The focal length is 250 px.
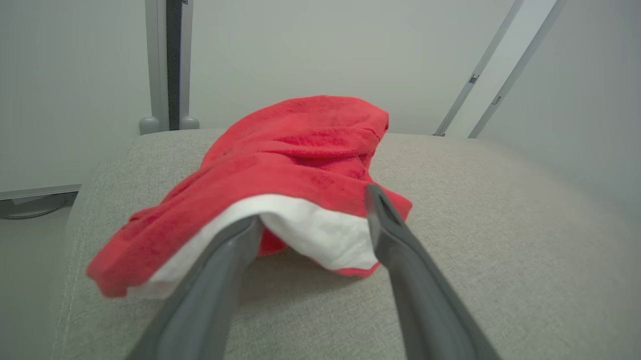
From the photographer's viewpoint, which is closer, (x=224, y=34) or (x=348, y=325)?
(x=348, y=325)

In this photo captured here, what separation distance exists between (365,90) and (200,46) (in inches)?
19.22

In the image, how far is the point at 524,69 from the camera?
0.793m

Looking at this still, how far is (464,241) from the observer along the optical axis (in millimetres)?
251

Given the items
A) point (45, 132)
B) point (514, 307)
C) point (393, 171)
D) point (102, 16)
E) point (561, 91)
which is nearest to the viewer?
point (514, 307)

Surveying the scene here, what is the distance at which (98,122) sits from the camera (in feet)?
1.531

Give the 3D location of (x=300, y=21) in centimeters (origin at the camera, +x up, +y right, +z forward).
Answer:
(35.5, -4.1, 54.7)

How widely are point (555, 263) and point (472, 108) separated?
87.3 cm

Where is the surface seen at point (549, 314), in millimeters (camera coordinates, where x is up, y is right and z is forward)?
(-119, 201, 201)

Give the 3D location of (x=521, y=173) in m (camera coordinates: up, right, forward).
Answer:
(0.010, 0.414, 0.488)

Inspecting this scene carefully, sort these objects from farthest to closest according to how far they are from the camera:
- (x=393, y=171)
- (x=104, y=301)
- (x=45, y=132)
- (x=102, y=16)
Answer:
(x=45, y=132) → (x=102, y=16) → (x=393, y=171) → (x=104, y=301)

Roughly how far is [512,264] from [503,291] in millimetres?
50

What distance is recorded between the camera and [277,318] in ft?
0.470

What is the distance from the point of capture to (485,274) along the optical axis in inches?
8.65

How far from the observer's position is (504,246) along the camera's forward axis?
26.3 centimetres

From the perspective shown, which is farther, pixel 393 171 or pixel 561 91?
pixel 561 91

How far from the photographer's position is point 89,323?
5.07 inches

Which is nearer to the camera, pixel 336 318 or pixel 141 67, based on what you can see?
pixel 336 318

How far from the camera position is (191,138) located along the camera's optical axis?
28.6 centimetres

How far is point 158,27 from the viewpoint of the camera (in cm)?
42.9

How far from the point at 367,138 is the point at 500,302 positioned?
0.181m

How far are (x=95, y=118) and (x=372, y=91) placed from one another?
0.719 metres

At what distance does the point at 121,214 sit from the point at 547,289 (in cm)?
38.6
